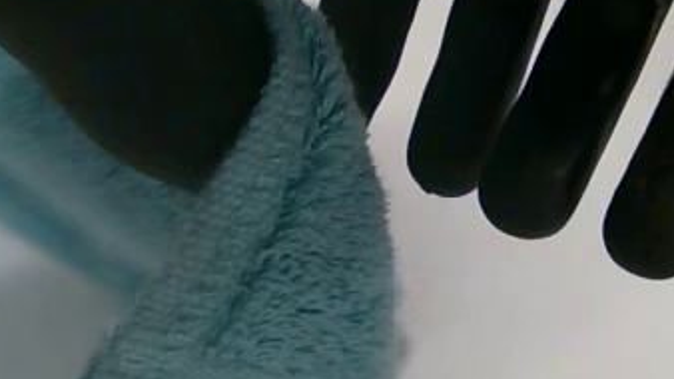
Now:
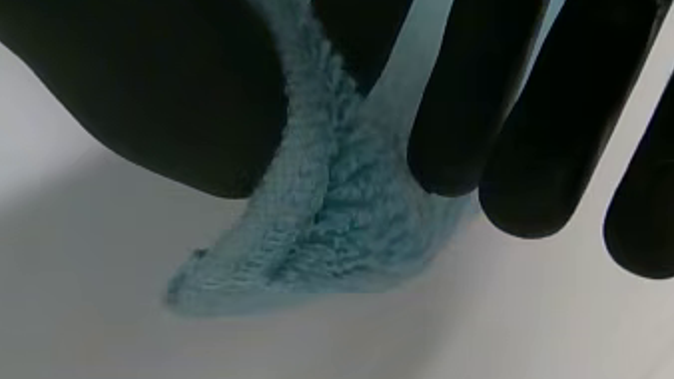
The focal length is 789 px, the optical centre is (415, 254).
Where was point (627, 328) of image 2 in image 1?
out of view
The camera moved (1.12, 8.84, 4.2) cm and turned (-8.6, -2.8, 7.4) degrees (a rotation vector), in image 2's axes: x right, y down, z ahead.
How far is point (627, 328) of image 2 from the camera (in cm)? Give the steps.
In image 1: out of view, so can't triangulate
Depth: about 29.8 cm
